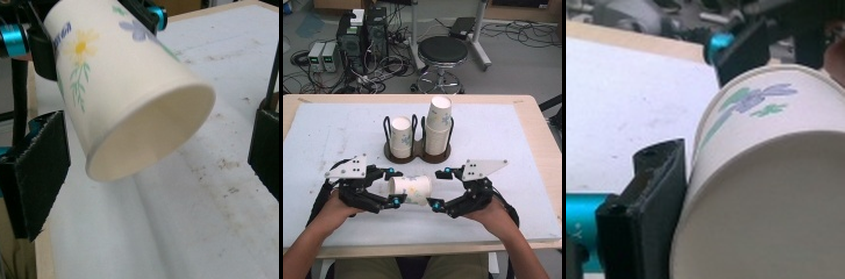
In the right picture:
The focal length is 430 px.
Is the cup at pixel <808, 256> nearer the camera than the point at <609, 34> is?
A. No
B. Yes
B
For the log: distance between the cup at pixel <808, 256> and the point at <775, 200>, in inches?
0.5in
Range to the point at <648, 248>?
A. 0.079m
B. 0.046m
A
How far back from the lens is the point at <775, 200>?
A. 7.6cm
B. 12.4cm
A
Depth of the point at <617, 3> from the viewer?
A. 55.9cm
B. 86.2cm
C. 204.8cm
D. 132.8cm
C
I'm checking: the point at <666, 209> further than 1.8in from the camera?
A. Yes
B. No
A
